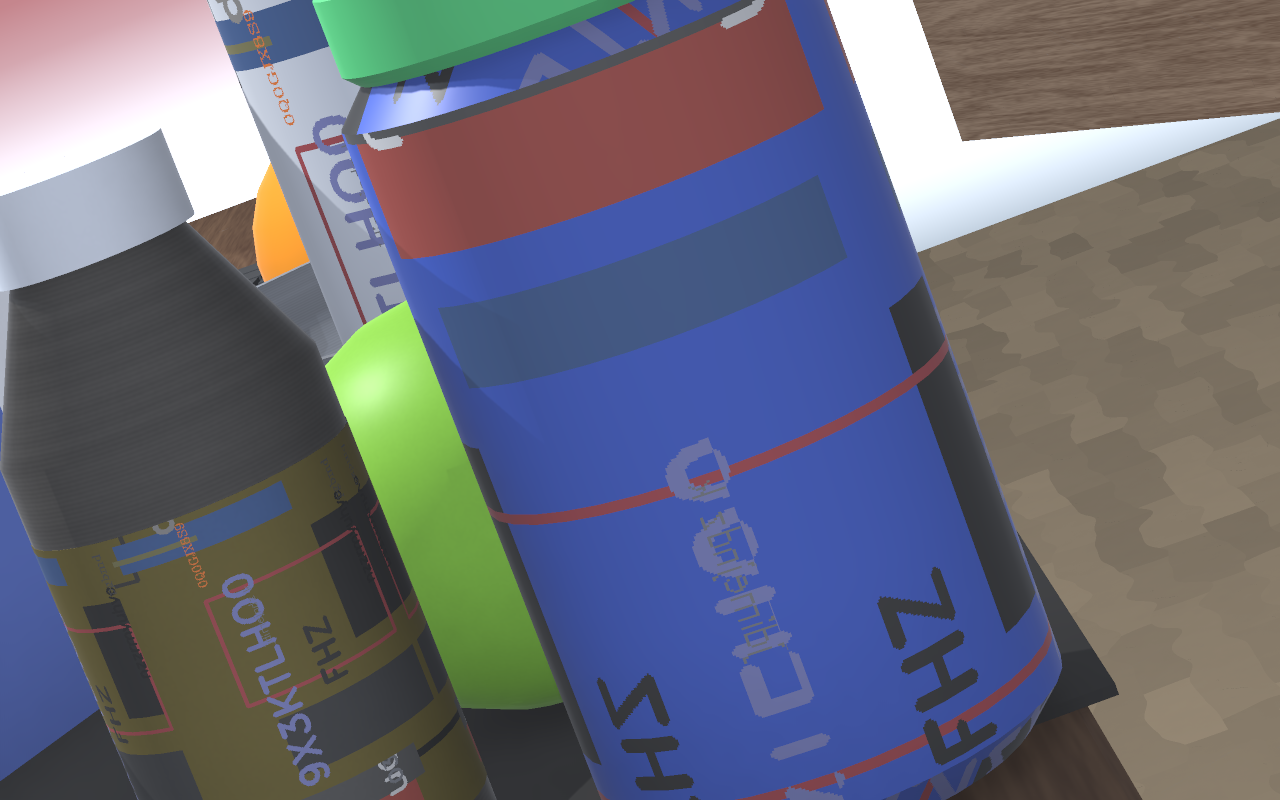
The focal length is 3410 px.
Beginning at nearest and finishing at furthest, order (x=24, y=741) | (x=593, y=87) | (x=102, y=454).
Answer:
1. (x=593, y=87)
2. (x=102, y=454)
3. (x=24, y=741)

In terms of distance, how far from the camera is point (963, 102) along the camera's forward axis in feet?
19.67

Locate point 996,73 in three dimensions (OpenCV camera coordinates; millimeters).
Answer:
(613, -561, 5867)

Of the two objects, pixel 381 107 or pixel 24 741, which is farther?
pixel 24 741

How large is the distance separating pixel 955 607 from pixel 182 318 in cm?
11.3

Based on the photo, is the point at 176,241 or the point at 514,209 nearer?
the point at 514,209

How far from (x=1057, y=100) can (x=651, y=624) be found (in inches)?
210.98

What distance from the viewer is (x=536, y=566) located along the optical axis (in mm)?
467

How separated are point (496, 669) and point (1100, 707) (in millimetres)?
2435

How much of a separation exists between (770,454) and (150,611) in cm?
9.1

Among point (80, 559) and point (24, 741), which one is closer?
point (80, 559)

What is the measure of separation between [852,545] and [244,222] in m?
1.05

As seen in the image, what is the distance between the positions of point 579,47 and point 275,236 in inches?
19.15

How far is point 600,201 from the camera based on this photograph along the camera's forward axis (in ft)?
1.45

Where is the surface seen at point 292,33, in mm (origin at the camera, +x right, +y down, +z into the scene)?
(-63, -66, 614)

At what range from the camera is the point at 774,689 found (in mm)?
454

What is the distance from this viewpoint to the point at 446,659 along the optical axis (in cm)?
55.5

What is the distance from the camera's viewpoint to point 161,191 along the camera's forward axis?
47.6cm

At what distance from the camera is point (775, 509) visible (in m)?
0.45

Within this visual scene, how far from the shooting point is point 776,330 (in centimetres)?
44.7

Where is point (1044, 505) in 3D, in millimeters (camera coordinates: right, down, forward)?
(428, 112, 3612)

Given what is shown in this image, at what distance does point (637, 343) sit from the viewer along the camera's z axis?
1.459 feet

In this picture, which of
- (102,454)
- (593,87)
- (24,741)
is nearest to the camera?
(593,87)
